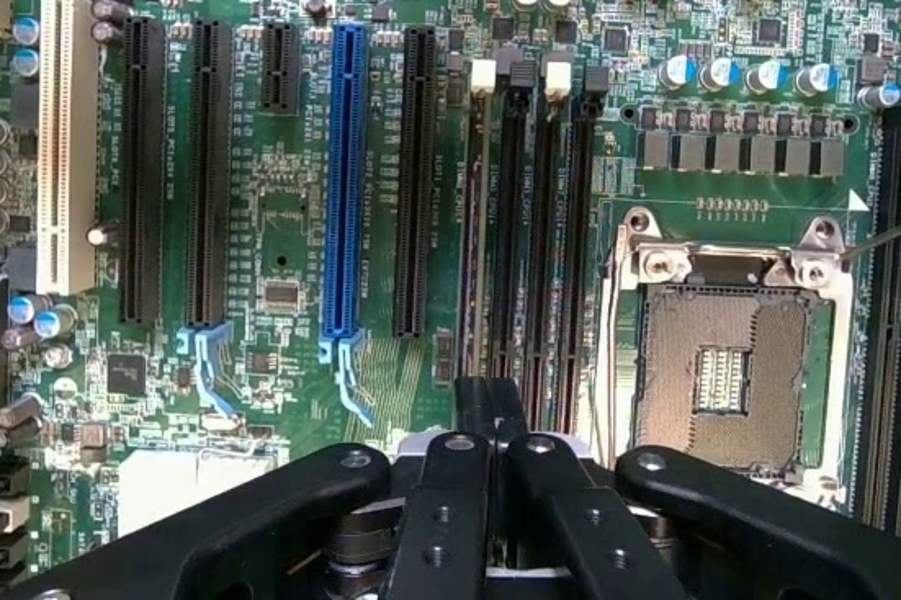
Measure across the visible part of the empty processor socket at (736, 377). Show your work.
True span ≈ 4.8 cm
Edges: (642, 368), (797, 383)
Apparent span = √((797 − 642)² + (383 − 368)²) = 156 px
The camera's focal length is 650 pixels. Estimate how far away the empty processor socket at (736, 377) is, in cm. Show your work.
Distance from the camera = focal length × true span ÷ apparent span = 650 × 4.8 ÷ 156 = 20.0 cm
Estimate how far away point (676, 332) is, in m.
0.194
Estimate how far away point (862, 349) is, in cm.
19.5
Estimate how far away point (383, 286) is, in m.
0.196
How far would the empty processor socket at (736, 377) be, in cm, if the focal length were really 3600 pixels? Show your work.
Distance from the camera = focal length × true span ÷ apparent span = 3600 × 4.8 ÷ 156 = 110.8 cm
